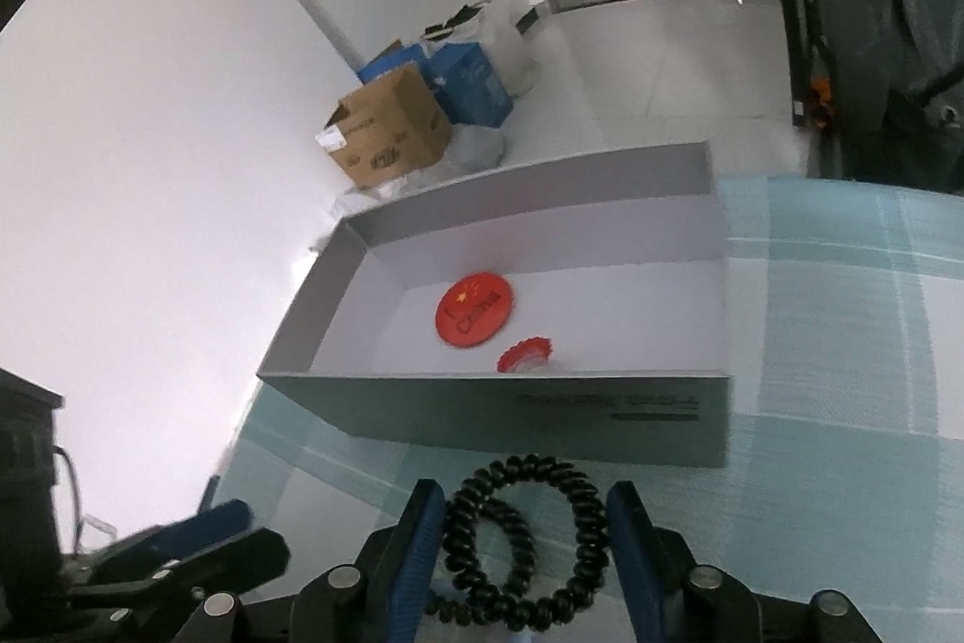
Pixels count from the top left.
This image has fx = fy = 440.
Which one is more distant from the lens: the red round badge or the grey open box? The red round badge is further.
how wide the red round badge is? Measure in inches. Roughly 1.7 inches.
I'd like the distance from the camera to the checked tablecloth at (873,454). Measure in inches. Roughly 4.5 inches from the viewpoint.
